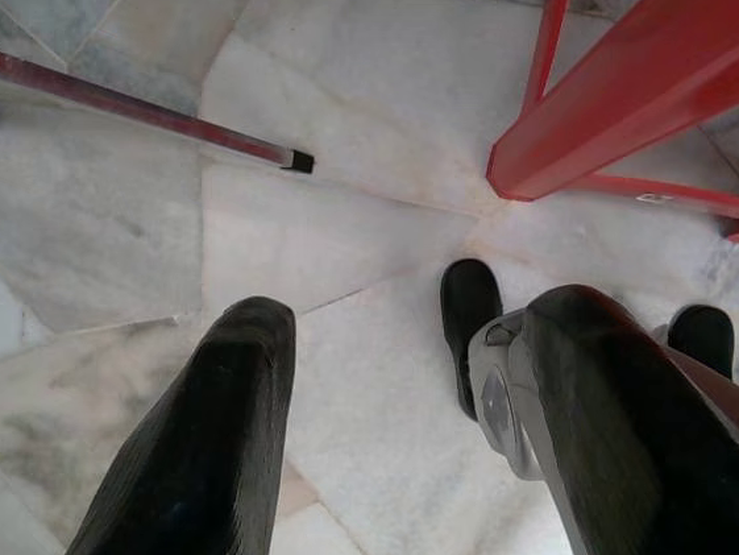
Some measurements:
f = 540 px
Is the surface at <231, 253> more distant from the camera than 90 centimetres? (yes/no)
No.
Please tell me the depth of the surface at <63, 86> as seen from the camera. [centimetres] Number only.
41.5
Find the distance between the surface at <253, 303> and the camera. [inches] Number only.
3.6
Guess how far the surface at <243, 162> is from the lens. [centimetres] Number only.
65.2
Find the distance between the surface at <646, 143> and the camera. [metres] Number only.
0.376
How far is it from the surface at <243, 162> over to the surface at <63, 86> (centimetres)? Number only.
25.1
